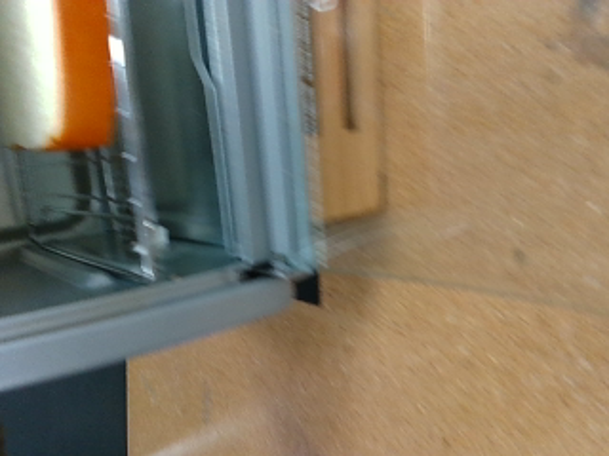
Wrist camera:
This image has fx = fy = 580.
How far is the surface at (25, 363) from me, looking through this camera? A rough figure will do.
9 inches
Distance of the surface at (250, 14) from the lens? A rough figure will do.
10 inches
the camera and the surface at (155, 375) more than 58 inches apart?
No
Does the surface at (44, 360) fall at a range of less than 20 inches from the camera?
Yes
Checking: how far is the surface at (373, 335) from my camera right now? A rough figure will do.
14 inches
